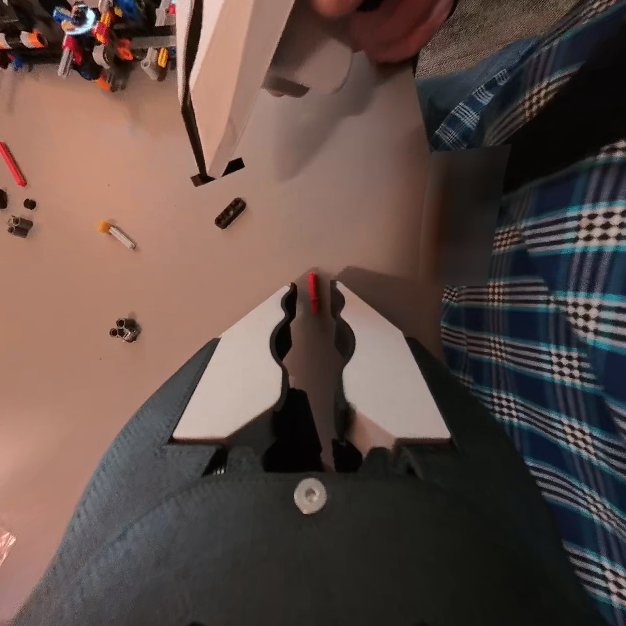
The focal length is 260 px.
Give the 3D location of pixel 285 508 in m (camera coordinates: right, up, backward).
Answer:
(-0.005, -0.035, -0.047)

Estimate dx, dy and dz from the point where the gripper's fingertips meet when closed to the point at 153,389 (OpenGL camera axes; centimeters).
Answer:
(-10.6, -6.6, -2.3)

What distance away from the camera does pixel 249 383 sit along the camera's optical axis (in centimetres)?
7.6

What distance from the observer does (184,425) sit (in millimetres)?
65

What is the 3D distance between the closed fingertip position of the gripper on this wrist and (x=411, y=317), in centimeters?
5.7

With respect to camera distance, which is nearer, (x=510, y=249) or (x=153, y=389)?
(x=510, y=249)

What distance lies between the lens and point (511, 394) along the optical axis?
10.0 cm

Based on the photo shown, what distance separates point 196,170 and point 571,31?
18.7 cm

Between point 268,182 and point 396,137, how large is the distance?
0.265ft

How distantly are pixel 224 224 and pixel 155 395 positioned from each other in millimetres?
124

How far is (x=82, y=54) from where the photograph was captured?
0.178 m

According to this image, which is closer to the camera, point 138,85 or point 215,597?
point 215,597

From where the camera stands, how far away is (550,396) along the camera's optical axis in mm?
89

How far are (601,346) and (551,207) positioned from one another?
4.7 cm

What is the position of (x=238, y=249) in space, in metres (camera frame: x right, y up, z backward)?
(-0.048, 0.041, -0.169)

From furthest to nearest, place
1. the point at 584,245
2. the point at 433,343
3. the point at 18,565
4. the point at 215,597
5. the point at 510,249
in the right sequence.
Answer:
the point at 18,565, the point at 433,343, the point at 510,249, the point at 584,245, the point at 215,597

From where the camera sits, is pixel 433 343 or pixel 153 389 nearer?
pixel 433 343

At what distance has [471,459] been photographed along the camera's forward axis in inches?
2.30

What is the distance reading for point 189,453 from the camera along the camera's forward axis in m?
0.060

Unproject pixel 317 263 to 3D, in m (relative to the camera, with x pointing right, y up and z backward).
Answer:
(0.003, 0.029, -0.158)

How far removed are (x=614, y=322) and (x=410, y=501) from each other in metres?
0.072

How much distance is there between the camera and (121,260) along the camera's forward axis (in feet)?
0.612

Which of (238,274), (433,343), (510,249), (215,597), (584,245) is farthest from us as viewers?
(238,274)

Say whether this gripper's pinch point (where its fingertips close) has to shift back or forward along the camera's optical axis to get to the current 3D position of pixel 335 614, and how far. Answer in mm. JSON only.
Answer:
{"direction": "back", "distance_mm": 115}

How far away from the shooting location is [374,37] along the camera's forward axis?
4.97 inches

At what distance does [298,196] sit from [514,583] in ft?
0.564

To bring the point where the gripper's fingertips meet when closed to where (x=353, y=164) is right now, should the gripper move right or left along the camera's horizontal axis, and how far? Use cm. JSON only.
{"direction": "right", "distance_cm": 2.4}
